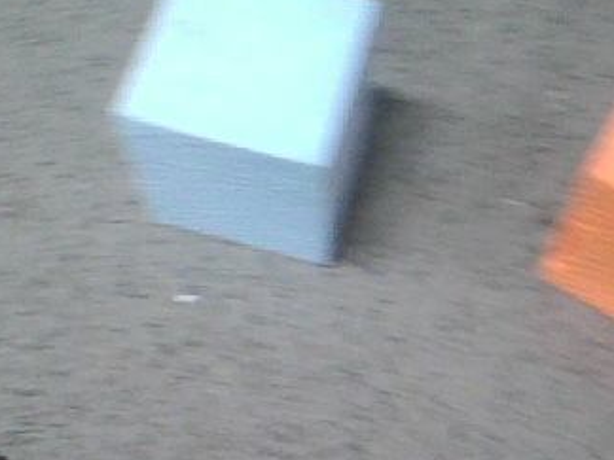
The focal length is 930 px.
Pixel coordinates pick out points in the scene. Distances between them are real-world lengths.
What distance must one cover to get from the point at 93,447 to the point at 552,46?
0.687ft

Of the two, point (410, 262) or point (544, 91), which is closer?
point (410, 262)

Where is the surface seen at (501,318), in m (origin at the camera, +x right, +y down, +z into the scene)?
(0.060, 0.027, 0.286)

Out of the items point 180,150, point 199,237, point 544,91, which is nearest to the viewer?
point 180,150

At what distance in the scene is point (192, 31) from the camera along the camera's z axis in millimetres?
266

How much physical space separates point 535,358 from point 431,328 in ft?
0.106

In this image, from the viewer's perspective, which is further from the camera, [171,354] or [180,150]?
[171,354]

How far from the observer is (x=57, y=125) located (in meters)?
0.320

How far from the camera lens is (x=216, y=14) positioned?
26.9 centimetres

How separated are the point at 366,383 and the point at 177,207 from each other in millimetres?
80

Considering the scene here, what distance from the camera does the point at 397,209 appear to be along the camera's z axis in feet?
1.003

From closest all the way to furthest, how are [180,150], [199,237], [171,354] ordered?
[180,150], [171,354], [199,237]

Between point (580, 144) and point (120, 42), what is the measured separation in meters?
0.165

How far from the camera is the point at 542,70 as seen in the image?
33.3 centimetres

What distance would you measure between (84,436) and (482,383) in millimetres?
118

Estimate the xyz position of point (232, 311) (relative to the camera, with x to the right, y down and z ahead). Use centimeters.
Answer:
(-2.3, 2.5, 28.8)

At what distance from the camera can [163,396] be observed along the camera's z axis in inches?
10.80

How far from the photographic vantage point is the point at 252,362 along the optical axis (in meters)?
0.280

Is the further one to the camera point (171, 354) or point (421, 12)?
point (421, 12)

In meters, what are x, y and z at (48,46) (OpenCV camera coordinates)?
(-0.092, -0.065, 0.336)

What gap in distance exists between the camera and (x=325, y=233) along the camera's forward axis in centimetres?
27.7

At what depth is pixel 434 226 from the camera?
302 mm

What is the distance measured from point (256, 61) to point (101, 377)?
0.341 ft
